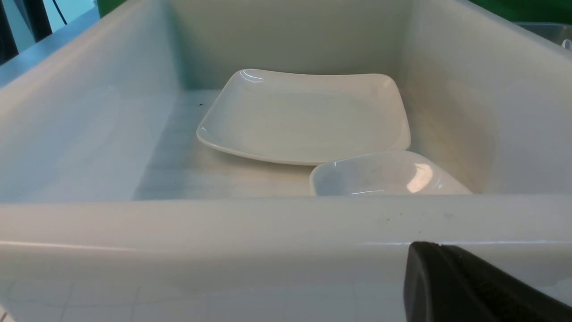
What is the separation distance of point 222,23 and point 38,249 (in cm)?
46.2

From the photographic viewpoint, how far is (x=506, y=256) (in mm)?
133

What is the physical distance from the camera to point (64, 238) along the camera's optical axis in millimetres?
148

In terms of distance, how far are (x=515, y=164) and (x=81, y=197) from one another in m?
0.340

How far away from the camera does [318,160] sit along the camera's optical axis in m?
0.424

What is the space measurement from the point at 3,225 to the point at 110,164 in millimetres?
188

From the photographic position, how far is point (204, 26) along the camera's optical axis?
21.68 inches

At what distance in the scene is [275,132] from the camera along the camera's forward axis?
47.4 cm

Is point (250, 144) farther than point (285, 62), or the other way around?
point (285, 62)

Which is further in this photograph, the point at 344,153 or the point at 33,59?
the point at 33,59

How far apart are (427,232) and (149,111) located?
0.366 metres

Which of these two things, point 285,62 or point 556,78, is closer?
point 556,78

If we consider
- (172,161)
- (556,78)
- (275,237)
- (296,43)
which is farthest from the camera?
(296,43)

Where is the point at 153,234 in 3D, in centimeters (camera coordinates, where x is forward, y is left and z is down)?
(14.9, 4.9, 2.5)

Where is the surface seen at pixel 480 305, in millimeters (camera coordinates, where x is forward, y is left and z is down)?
(80, -38, 27)

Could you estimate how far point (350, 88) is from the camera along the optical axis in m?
0.569

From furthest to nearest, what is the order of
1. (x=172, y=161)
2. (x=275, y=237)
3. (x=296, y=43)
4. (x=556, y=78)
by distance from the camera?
(x=296, y=43), (x=172, y=161), (x=556, y=78), (x=275, y=237)

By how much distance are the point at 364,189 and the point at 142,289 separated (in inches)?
9.63

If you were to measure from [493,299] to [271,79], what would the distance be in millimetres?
530

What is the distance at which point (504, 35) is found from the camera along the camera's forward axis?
367mm

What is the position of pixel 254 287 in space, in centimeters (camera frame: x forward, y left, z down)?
(15.4, 1.3, 4.6)

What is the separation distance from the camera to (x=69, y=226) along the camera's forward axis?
0.153 meters

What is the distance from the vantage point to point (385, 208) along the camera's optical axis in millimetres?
145
